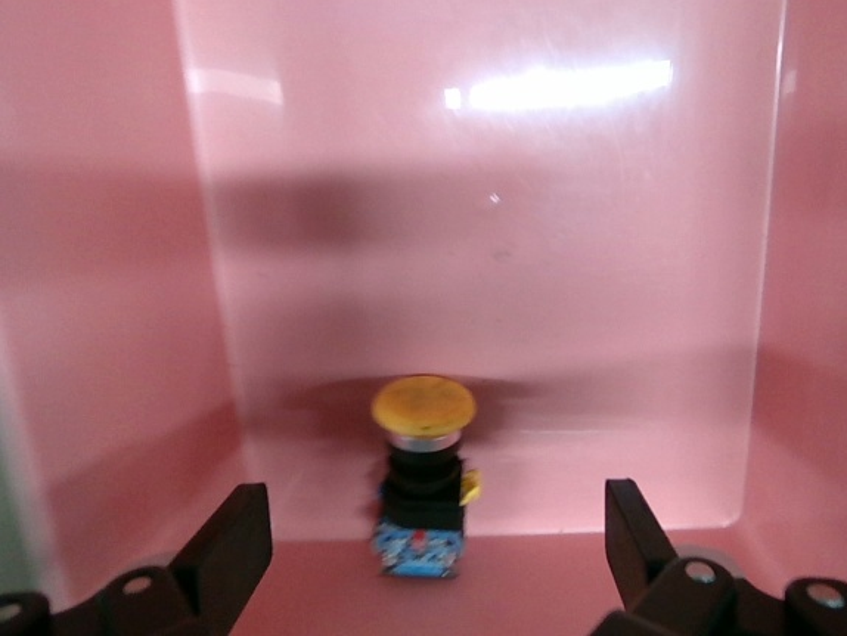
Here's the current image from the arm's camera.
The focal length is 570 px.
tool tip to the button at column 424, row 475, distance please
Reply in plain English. Distance from the fingertips to the button at column 424, row 475: 0.055 meters.
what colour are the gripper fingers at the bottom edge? the gripper fingers are black.
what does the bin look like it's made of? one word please plastic
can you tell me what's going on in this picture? a push button with a round yellow top, a black body and a blue patterned base sits in a shiny pink bin, with two gripper fingers reaching in from the bottom corners.
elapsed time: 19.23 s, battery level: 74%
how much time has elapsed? the elapsed time is 19.23 s.
